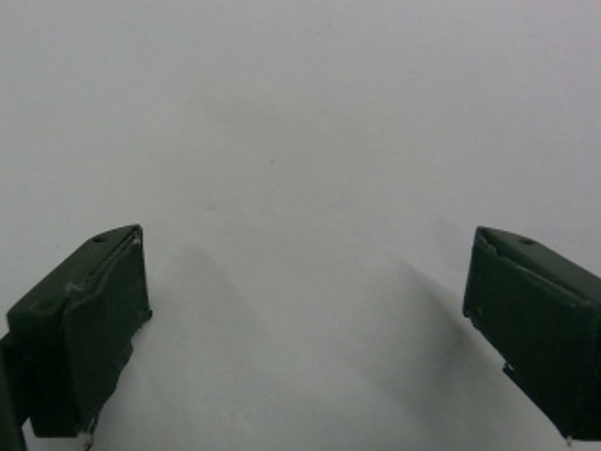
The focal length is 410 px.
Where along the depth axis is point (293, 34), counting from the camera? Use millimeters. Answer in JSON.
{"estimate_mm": 162}
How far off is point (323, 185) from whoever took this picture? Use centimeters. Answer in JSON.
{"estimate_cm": 12.7}
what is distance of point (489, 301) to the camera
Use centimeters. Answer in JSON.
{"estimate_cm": 8.7}
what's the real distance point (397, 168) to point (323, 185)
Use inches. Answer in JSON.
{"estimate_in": 1.0}
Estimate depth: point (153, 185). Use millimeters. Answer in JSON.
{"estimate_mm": 118}
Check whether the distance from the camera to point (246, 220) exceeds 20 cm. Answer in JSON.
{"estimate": false}
